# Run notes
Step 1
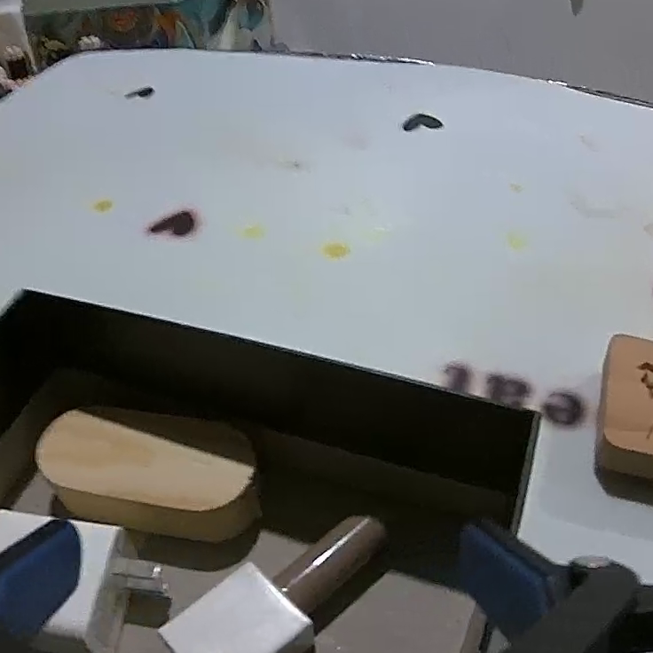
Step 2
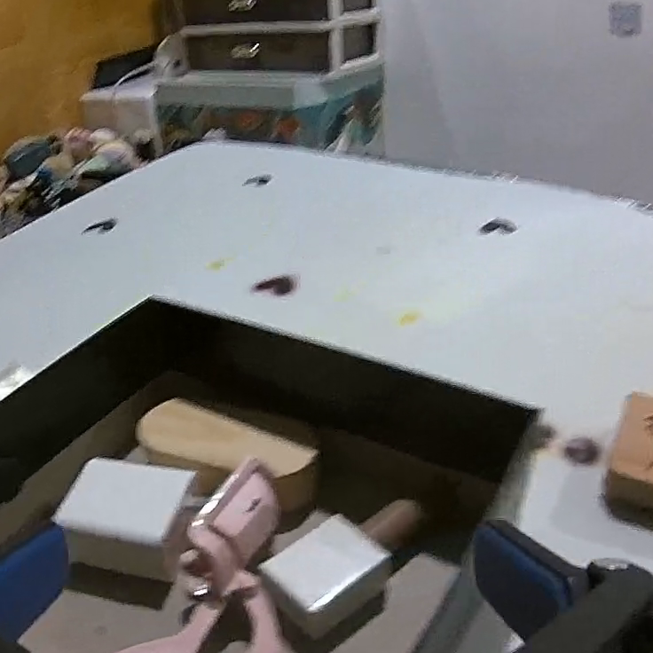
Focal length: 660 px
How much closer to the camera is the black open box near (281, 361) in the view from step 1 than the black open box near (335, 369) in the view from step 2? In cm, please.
6.5cm.
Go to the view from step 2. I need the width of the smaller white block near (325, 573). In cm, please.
Around 4.5cm.
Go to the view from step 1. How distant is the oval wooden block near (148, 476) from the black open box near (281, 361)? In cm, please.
Around 6.6cm.
